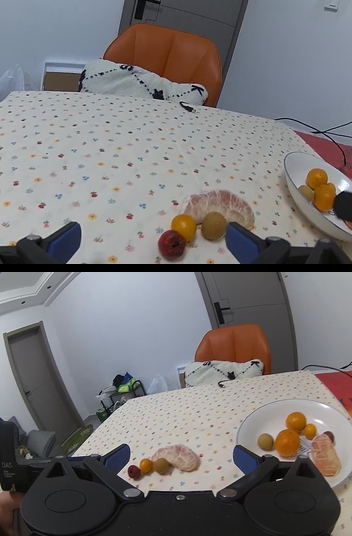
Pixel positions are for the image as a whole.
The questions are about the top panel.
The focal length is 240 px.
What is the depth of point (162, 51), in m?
0.918
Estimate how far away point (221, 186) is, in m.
0.312
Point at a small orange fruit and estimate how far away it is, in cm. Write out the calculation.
Pixel: (184, 226)
Endpoints: (174, 217), (195, 234)
Apparent size = sqrt((195 - 174)^2 + (234 - 217)^2) = 27 px
True size: about 2.6 cm
Distance from the camera = focal length * true size / apparent size = 240 * 2.6 / 27 = 23.1 cm
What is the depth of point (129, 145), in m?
0.349
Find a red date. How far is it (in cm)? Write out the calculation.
Pixel: (171, 245)
Endpoints: (161, 255), (181, 235)
Apparent size = sqrt((181 - 161)^2 + (255 - 235)^2) = 28 px
True size: about 2.4 cm
Distance from the camera = focal length * true size / apparent size = 240 * 2.4 / 28 = 20.6 cm
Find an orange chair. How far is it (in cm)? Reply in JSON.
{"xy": [169, 55], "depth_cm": 92.7}
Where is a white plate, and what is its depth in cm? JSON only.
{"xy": [294, 190], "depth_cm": 28.2}
